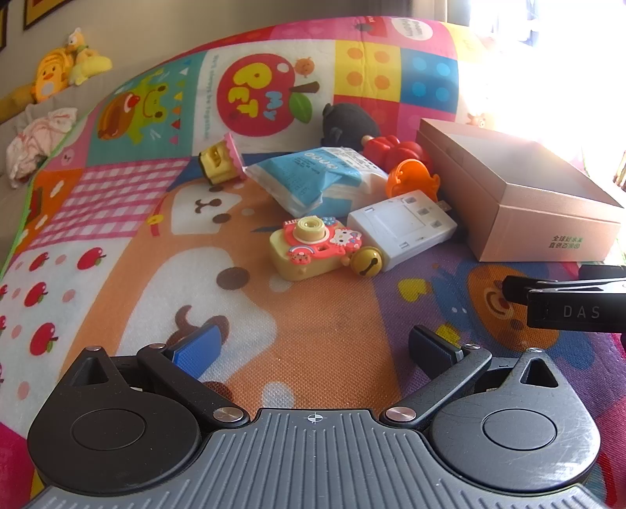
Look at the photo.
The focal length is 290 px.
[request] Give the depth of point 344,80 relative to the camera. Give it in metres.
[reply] around 0.362 metres
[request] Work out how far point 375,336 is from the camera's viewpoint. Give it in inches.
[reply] around 6.2 inches
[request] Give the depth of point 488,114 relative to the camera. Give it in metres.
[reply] around 0.385 metres
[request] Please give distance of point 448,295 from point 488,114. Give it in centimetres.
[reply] around 39.5 centimetres
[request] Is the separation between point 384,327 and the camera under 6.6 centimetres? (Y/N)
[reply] N
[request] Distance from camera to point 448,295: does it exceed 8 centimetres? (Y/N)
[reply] Y
